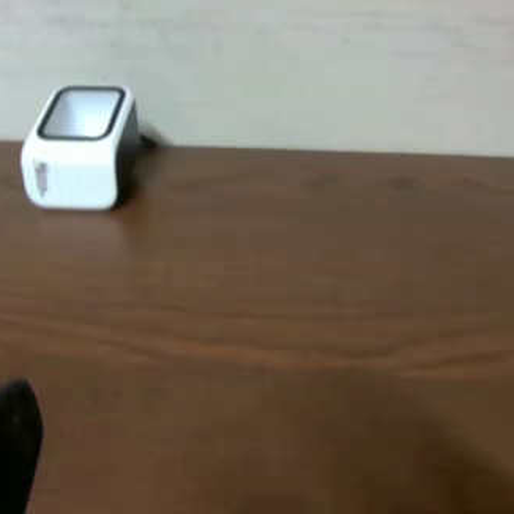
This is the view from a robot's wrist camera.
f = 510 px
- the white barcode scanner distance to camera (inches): 18.2
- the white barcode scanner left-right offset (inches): left: 7.2
